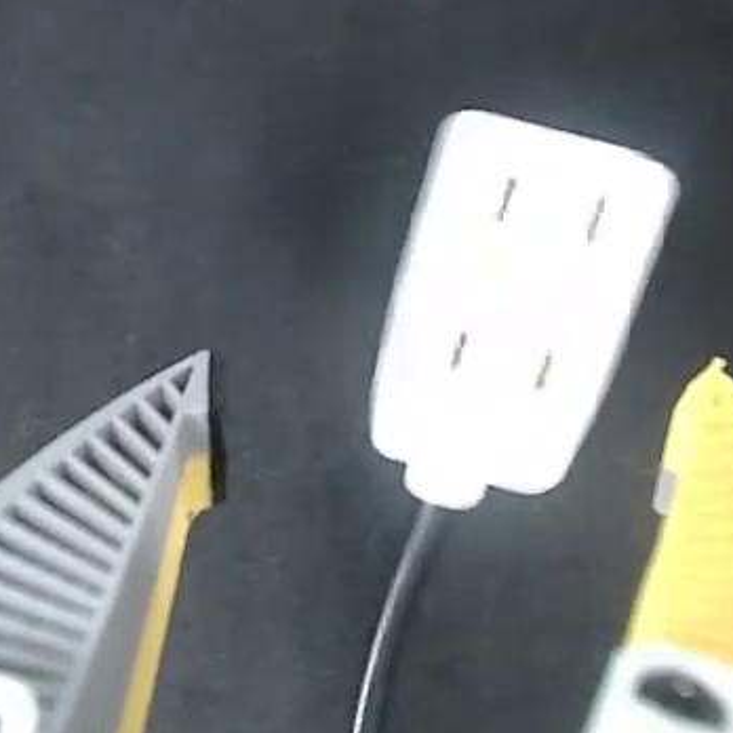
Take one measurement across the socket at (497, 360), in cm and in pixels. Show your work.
Physical size: about 6.0 cm
Edge pixels: (454, 508), (566, 132)
Size in pixels = sqrt((566 - 454)^2 + (508 - 132)^2) = 392 px
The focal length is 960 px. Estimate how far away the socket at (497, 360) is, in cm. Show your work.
Distance from the camera = focal length * physical size / size in pixels = 960 * 6.0 / 392 = 14.7 cm
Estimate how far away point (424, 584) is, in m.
0.156
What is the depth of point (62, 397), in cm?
15.4
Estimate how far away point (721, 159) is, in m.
0.142
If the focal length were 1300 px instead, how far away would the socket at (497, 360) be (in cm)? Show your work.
Distance from the camera = focal length * physical size / size in pixels = 1300 * 6.0 / 392 = 19.9 cm
